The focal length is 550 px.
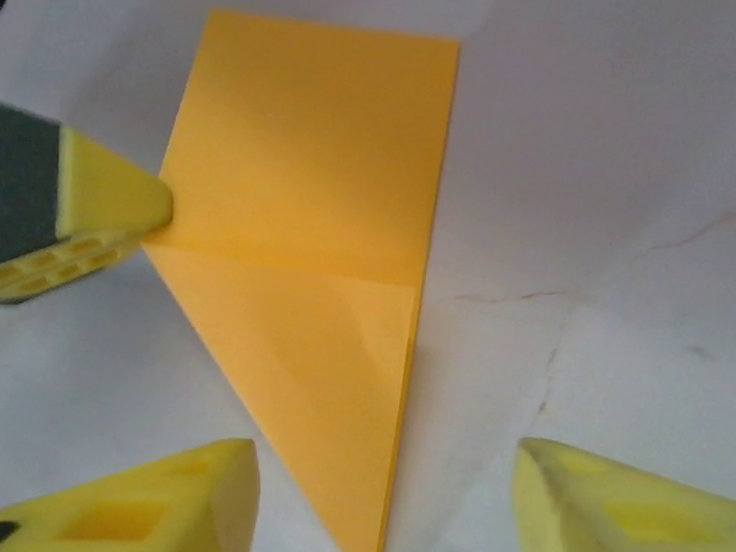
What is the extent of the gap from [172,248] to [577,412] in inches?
5.58

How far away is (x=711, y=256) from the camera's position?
0.153 metres

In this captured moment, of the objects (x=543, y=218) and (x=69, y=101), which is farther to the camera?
(x=69, y=101)

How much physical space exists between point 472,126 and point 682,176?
0.072 meters

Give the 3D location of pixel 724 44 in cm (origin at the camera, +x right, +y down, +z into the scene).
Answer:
(11.1, -7.2, 16.6)

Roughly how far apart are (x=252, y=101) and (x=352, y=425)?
12.5 cm

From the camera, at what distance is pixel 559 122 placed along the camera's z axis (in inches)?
7.28

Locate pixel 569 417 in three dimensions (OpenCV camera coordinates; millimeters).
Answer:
(59, 41, 160)

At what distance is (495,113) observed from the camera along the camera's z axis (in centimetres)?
19.7

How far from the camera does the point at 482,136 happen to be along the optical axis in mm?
197

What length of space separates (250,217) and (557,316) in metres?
0.109

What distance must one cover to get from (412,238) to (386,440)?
7.0 centimetres

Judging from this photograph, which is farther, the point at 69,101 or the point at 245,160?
the point at 69,101

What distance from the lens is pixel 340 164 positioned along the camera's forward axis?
8.01 inches

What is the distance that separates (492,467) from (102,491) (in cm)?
12.2

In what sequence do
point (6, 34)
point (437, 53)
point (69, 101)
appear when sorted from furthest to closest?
point (6, 34) > point (69, 101) > point (437, 53)

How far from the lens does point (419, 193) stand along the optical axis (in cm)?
20.0

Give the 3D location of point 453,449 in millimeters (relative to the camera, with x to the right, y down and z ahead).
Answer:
(27, 55, 174)

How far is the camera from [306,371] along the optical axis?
18.1 centimetres

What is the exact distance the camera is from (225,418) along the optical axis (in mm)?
219

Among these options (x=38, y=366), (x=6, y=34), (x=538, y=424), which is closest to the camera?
(x=538, y=424)

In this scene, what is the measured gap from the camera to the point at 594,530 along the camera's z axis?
0.205 ft

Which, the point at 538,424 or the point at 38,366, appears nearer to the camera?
the point at 538,424
